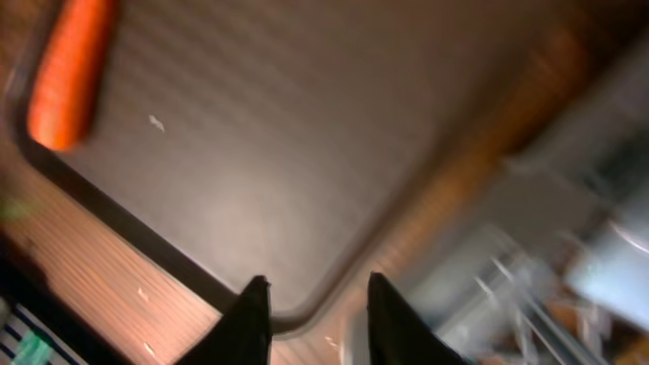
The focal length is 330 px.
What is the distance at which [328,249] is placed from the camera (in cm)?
23.7

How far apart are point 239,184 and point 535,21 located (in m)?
0.219

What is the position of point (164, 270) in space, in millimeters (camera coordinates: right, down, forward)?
(-126, 72, 264)

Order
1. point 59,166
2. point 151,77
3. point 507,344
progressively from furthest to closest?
point 59,166 → point 151,77 → point 507,344

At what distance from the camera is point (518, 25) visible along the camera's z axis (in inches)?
7.80

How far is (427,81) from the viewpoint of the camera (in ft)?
0.693

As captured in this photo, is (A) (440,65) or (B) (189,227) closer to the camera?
(A) (440,65)

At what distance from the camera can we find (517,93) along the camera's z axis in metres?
0.203

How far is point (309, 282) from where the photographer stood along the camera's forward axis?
242 millimetres

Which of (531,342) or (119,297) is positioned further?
(119,297)

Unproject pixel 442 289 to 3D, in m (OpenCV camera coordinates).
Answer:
(0.083, 0.074, 0.224)

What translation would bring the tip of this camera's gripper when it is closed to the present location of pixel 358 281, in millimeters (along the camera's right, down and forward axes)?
(27, 37, 140)

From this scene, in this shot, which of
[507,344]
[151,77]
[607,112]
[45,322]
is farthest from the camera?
[45,322]

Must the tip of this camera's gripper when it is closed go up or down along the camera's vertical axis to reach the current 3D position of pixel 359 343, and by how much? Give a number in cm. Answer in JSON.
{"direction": "down", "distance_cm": 8.4}

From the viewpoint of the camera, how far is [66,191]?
0.273 meters

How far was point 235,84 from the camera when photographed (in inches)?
9.27

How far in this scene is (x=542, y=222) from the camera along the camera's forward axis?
20.8 centimetres

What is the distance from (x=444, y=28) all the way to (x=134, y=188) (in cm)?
25.4

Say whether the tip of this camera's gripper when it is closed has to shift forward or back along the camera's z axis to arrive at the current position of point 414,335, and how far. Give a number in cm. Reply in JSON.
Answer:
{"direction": "back", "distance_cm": 2.9}

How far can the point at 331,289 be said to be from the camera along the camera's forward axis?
240 mm

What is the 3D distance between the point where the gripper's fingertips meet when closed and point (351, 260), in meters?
0.143

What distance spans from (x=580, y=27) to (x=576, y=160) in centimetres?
7.9

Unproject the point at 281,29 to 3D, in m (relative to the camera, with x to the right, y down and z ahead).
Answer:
(-0.028, -0.104, 0.225)

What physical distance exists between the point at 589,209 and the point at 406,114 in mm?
127

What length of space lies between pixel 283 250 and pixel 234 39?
0.513 feet

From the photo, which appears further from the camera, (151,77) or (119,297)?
(119,297)

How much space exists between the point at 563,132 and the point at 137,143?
298mm
